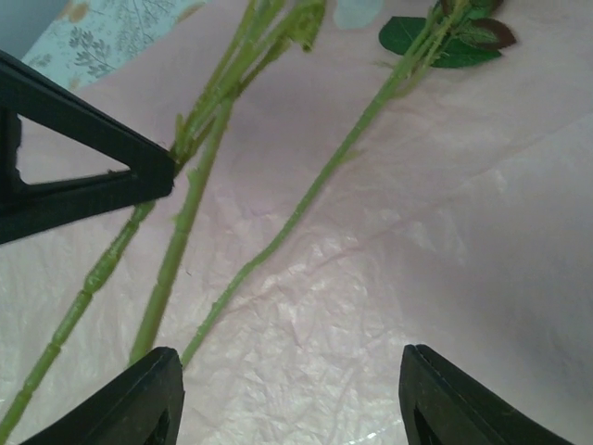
The spot at 423,250 or the spot at 346,19, farther from camera?
Answer:
The spot at 346,19.
Assess if the spot at 296,241 is at a larger distance from the camera than the spot at 220,111. Write 1 for yes and 0 for no.
Answer:
1
At what distance from the camera does the spot at 583,89 appear?
Answer:
Around 209 mm.
